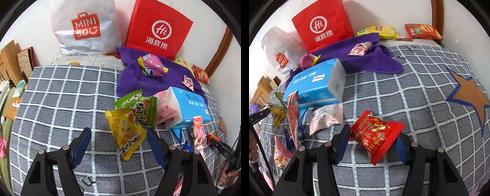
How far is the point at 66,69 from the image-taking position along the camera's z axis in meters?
0.208

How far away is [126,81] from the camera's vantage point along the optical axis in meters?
0.195

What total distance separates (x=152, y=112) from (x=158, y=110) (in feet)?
0.109

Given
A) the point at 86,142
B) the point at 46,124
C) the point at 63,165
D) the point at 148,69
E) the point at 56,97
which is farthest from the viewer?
the point at 148,69

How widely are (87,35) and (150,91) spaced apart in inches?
10.27

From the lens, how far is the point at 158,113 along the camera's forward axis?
18.1 cm

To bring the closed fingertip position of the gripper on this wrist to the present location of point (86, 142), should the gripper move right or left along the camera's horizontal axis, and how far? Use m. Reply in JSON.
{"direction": "left", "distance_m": 0.035}

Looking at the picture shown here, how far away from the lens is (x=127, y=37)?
0.996ft

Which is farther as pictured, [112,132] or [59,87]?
[59,87]

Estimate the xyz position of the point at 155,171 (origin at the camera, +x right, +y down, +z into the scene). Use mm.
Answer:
(68, 123, 128)

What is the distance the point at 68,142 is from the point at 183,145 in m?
0.248

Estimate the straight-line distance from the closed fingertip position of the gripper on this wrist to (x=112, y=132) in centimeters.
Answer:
1.9

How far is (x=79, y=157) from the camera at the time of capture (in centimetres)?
7.1

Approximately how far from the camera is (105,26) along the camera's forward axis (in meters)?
0.206

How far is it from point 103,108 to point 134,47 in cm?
28.6

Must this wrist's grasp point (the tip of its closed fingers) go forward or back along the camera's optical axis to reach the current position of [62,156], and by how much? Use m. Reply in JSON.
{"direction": "back", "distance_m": 0.073}

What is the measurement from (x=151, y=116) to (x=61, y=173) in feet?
0.524

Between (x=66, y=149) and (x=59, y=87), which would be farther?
(x=59, y=87)

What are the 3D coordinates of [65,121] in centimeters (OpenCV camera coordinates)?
(-10.1, 3.2, 15.1)

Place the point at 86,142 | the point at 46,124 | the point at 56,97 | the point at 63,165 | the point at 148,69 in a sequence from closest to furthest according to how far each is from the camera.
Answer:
the point at 63,165
the point at 86,142
the point at 46,124
the point at 56,97
the point at 148,69

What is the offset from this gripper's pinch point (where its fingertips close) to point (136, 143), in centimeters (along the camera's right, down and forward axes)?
(3.0, 3.0, 1.3)

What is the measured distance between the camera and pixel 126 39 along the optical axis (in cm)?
30.5

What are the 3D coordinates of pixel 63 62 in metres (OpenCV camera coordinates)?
(-0.187, -0.142, 0.247)

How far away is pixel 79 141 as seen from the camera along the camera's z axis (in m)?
0.080

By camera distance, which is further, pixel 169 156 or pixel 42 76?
pixel 42 76

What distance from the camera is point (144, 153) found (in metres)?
0.148

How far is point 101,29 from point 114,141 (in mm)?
307
